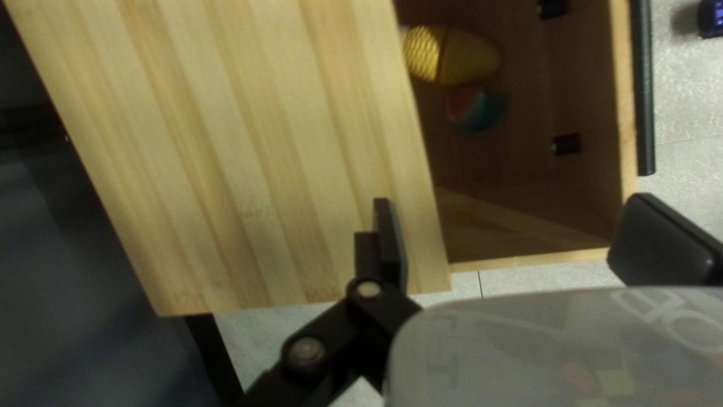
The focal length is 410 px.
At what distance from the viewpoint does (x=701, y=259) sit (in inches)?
4.51

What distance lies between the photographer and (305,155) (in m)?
0.197

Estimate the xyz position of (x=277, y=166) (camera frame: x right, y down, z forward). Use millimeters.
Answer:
(-40, -20, 202)

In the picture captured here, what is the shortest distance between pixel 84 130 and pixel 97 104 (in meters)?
0.020

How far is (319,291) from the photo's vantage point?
22.3 cm

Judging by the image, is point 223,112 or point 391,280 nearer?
point 391,280

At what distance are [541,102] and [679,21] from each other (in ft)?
0.316

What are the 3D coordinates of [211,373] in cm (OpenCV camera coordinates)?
(-20.1, 22.8, 55.5)

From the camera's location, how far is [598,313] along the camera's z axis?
0.078 meters

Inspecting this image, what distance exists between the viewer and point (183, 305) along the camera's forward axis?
0.254m

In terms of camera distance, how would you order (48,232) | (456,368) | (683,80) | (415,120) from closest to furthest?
(456,368)
(415,120)
(683,80)
(48,232)

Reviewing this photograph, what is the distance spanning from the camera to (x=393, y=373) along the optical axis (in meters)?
0.073

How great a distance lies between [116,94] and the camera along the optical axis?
213mm

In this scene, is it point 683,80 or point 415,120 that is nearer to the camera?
point 415,120

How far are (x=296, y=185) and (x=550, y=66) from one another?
0.678 feet

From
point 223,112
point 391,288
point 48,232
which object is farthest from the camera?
point 48,232

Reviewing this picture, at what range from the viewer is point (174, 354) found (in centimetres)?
53.0

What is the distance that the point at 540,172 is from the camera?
319mm

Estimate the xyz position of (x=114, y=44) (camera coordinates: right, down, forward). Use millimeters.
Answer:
(-123, -82, 204)

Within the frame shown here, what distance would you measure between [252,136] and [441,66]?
156 millimetres

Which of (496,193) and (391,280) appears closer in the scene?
(391,280)

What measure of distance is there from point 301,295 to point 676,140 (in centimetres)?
29.0

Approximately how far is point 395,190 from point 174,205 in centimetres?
12.6
